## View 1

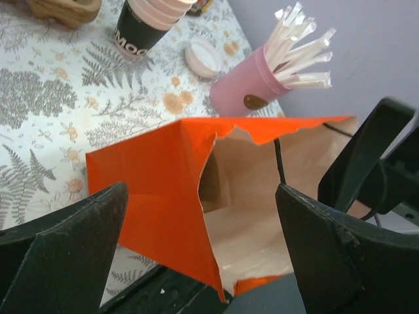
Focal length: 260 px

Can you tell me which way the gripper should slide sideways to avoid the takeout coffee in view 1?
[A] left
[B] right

B

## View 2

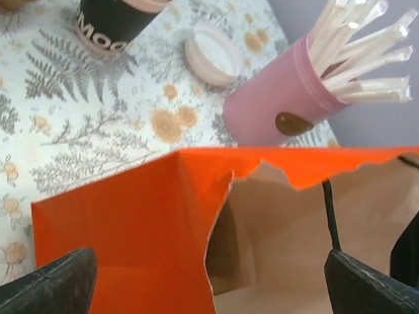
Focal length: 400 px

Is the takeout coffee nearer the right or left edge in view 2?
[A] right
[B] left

B

